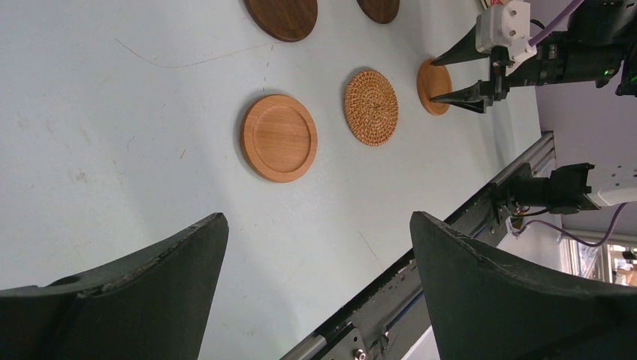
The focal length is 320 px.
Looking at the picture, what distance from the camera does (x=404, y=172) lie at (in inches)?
18.41

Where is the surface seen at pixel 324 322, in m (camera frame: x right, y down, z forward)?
(0.005, 0.167, 0.377)

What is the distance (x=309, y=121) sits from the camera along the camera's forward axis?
0.353 m

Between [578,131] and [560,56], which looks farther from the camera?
[578,131]

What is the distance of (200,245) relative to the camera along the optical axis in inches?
4.57

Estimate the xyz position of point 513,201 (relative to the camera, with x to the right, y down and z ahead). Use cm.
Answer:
(40.5, 4.4, 67.6)

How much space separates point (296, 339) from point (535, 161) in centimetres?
75.0

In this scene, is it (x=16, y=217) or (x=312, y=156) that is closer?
(x=16, y=217)

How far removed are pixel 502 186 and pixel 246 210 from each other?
562 mm

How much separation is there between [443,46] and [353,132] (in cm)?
26.8

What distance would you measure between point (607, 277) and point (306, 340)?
56.32 inches

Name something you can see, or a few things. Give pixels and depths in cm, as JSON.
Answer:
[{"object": "metal rail", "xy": [472, 218], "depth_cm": 58.9}]

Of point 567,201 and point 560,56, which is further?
point 567,201

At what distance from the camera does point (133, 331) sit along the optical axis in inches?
2.95

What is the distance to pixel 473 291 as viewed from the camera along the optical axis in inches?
3.49

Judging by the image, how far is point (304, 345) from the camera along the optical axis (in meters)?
0.356

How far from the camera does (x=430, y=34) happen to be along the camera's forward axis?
0.510 m

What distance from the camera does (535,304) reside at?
63 millimetres
